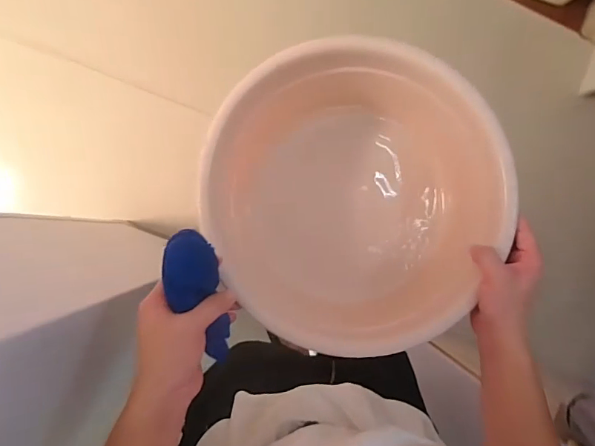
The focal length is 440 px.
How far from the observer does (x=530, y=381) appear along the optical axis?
42.6 cm

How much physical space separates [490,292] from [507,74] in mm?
1720

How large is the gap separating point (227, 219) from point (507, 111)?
1846 mm

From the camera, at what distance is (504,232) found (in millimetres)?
476

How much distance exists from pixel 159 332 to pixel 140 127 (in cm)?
162.3

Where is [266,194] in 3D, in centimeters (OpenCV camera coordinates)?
(-4.0, -3.8, 61.7)

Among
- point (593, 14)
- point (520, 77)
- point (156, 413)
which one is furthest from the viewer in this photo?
point (520, 77)

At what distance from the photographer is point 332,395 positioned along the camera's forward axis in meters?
0.626

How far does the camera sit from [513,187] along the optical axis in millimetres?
468

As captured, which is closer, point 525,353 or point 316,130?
point 525,353

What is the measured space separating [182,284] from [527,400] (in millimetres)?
365

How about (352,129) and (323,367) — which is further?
(323,367)

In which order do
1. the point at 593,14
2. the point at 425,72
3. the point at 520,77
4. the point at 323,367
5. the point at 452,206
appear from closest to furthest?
the point at 425,72, the point at 452,206, the point at 323,367, the point at 593,14, the point at 520,77

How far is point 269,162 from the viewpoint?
61.4cm

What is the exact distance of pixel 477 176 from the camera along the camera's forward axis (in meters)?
0.521

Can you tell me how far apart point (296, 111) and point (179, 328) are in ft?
1.072

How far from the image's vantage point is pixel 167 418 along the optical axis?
421 mm

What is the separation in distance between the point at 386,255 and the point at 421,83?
0.753ft

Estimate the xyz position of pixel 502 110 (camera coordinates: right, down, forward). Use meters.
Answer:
(0.969, -0.530, 2.012)

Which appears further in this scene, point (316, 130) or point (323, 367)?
point (323, 367)

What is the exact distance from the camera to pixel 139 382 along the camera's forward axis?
415 mm

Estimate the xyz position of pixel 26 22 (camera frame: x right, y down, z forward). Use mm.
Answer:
(-1121, -834, 2009)

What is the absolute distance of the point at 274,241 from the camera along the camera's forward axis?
0.618 m
